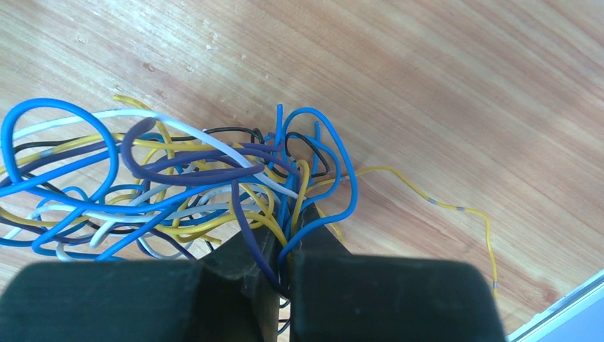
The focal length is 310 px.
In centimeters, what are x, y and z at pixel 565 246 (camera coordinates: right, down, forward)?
(13.8, 4.0, 15.6)

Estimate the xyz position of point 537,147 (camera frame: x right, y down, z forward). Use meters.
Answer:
(0.106, -0.010, 0.134)

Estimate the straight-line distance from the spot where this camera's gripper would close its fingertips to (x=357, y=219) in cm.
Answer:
3.7

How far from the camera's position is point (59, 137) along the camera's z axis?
142 mm

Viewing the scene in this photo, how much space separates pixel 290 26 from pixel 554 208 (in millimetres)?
150

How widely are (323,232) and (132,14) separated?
0.110 meters

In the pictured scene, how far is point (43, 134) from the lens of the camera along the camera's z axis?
0.141 meters

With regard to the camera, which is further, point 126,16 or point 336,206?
point 336,206

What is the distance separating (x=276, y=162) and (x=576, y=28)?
0.122 meters

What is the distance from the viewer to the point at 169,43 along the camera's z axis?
0.122m

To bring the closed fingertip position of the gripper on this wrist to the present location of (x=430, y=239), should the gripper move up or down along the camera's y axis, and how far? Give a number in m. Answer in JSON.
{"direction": "down", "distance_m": 0.019}

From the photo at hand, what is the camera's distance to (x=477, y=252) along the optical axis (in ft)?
0.527

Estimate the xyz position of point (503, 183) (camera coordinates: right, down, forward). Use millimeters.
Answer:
(96, 7, 142)

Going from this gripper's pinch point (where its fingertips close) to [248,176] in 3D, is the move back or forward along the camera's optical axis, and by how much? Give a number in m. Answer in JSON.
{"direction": "back", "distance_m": 0.046}

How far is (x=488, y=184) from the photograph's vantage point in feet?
0.469

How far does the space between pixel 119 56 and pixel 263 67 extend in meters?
0.060

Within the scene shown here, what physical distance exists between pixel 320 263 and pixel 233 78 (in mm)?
109

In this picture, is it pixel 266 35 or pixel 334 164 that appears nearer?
pixel 266 35

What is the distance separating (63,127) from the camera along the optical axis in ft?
0.458

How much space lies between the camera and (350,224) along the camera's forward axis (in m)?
0.157

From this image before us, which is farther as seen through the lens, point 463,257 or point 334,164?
point 463,257

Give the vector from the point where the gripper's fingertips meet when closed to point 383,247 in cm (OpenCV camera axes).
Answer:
(5.1, 2.4, 1.3)

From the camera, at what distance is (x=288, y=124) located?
0.133 metres

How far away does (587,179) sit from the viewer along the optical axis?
0.139 metres

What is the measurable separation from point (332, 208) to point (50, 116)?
13.7cm
